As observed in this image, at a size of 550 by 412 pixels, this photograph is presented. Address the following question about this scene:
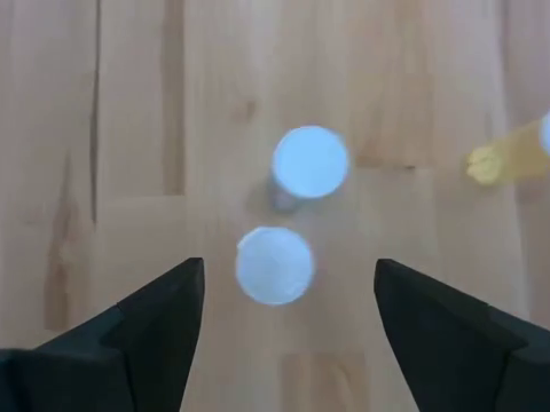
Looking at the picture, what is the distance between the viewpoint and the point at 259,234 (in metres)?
0.125

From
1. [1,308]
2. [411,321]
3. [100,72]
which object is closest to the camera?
[411,321]

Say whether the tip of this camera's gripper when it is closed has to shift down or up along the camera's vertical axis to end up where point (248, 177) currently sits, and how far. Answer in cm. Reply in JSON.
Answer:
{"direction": "up", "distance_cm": 3.4}

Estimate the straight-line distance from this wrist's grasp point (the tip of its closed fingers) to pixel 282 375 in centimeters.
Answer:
9.1

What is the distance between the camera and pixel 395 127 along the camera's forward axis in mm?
202

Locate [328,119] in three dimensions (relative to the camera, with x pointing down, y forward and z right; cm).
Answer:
(-4.5, 19.7, 2.8)

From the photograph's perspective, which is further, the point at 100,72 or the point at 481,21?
the point at 481,21

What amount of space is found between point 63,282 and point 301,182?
0.410 ft

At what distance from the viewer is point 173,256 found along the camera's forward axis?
0.178 meters

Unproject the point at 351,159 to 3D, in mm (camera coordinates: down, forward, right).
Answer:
(-24, 196, 39)

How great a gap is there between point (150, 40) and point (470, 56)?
0.176 metres

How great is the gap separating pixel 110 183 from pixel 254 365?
4.44 inches

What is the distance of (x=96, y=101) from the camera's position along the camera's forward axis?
18.3 cm

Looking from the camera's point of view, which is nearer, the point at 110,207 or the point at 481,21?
the point at 110,207

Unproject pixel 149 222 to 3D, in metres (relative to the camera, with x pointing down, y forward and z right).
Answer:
(0.008, 0.179, -0.061)

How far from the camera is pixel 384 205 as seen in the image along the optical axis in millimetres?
195

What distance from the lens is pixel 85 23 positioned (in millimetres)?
187

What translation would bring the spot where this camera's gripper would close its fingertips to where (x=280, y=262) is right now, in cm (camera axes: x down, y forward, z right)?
(-0.1, 1.4, -0.3)

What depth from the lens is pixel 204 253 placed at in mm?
180

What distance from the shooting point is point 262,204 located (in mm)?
187

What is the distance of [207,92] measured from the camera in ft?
0.626

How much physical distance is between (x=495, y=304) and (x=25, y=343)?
0.232 metres

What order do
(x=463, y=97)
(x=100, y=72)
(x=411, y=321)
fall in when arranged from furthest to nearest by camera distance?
1. (x=463, y=97)
2. (x=100, y=72)
3. (x=411, y=321)

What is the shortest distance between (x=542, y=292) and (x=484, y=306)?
0.160 meters

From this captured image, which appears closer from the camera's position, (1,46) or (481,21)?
(1,46)

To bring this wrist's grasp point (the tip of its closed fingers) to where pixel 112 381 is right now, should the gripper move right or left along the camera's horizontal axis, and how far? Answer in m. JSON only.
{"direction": "left", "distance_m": 0.028}
